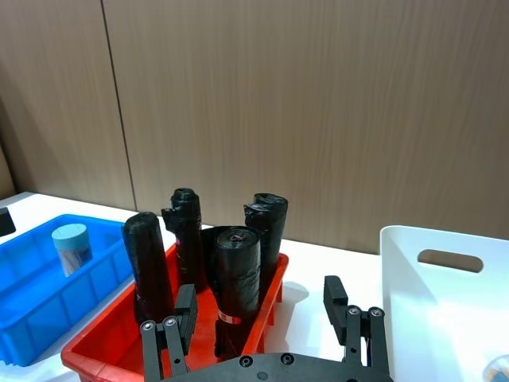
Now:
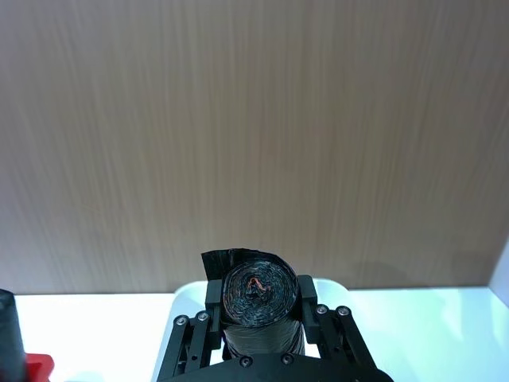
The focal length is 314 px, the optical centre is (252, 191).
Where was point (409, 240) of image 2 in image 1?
out of view
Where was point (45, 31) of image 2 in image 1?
[313, 34]
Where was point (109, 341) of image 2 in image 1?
[305, 270]
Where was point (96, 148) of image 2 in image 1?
[324, 119]
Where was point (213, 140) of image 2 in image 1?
[421, 118]
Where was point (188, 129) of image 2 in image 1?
[402, 108]
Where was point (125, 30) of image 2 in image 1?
[370, 31]
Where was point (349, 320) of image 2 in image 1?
on the gripper
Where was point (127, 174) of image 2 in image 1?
[342, 142]
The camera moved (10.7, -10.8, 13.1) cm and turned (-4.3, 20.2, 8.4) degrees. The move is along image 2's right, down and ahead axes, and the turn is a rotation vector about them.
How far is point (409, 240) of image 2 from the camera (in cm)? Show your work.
Same point in image 1: out of view, so can't triangulate
Estimated depth ≈ 45.7 cm
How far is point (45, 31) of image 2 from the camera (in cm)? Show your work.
Same point in image 1: (313, 34)
Lens distortion: small
With the camera's turn undone = (313, 34) rotated by (4.3, -20.2, -8.4) degrees = (175, 3)
Disparity in x = 175 − 45 = 130 px
Pixels from centre = 175 − 252 = -77 px
Depth = (focal length × move right − pixels from centre × move ahead) / disparity = (314 × 10.7 − (-77) × 13.1) / 130 = (3359.8 − (-1008.7)) / 130 = 4368.5 / 130 = 33.6 cm
